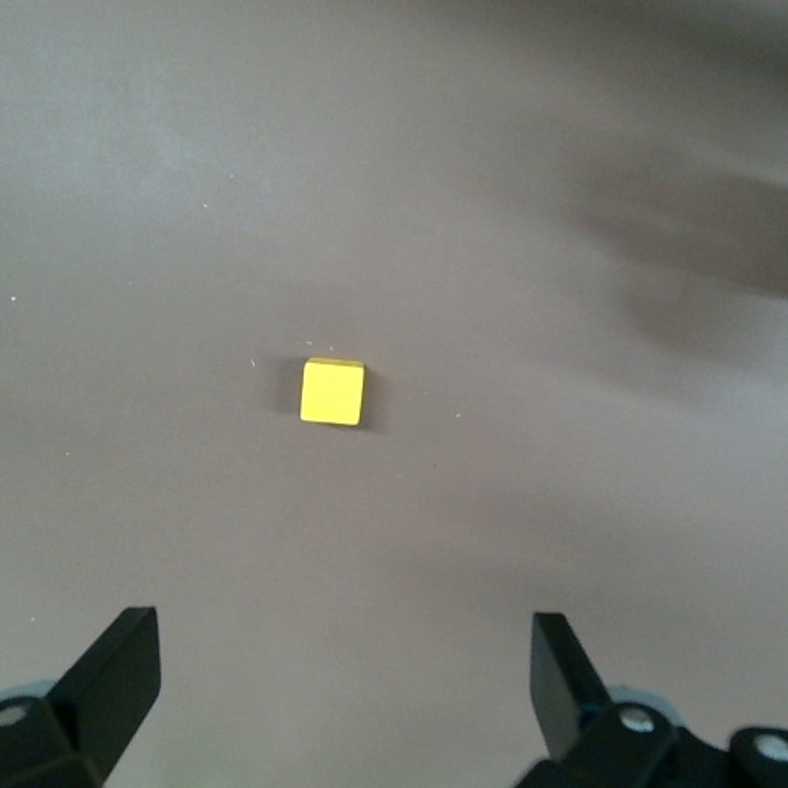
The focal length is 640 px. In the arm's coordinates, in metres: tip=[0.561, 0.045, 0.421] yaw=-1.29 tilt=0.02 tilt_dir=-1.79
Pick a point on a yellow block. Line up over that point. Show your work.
Yellow block: pixel (332, 381)
Going straight down, the gripper lands at: (369, 404)
Gap right in the image ≈ -0.031 m
Gap up in the image ≈ 0.027 m
Image right, in the arm's axes = (cos(yaw), sin(yaw)) = (cos(-1.29), sin(-1.29)) = (0.277, -0.961)
Image up, in the arm's axes = (-sin(yaw), cos(yaw)) = (0.961, 0.277)
Move = gap right · image right + gap up · image up = -0.031 · (0.277, -0.961) + 0.027 · (0.961, 0.277) = (0.017, 0.037) m
Target = tip + move = (0.561, 0.045) + (0.017, 0.037) = (0.578, 0.082) m
Distance to move = √(0.017² + 0.037²) = 0.041 m
Lined up already (within 0.02 m)? 0.041 ≥ 0.02, so no
